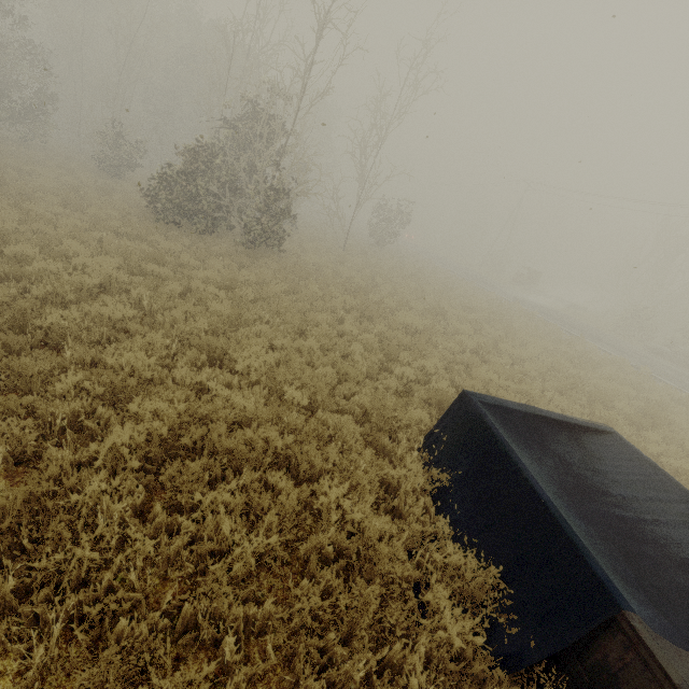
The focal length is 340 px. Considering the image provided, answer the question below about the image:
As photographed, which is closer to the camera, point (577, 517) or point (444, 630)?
point (444, 630)

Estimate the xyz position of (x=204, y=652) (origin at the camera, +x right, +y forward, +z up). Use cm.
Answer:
(-116, 285, -255)

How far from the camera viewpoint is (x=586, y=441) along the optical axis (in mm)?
5566

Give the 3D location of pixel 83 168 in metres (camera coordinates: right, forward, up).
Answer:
(-15.56, 20.53, 10.49)

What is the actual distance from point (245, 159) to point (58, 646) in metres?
16.5

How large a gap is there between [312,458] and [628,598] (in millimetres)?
3362

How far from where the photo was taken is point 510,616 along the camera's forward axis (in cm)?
325

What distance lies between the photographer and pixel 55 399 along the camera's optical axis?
14.8 ft

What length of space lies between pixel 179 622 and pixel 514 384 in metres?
9.03

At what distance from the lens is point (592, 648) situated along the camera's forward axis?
279cm

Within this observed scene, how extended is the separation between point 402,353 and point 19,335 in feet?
23.9

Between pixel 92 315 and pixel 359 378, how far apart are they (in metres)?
5.00

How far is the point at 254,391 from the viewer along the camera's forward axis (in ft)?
18.6

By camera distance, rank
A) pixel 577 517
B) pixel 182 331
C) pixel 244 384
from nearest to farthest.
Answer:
pixel 577 517, pixel 244 384, pixel 182 331

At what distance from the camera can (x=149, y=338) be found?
19.2 ft

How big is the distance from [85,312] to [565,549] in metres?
8.21

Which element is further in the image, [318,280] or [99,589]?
[318,280]

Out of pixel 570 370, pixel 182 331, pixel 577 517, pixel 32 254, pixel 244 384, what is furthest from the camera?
pixel 570 370

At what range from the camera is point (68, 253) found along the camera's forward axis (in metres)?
8.31

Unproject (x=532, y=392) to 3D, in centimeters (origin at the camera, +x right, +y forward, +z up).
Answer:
(499, 916, -127)

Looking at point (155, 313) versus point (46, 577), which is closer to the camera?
point (46, 577)

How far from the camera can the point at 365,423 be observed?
648cm

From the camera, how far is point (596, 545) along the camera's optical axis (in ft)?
11.7
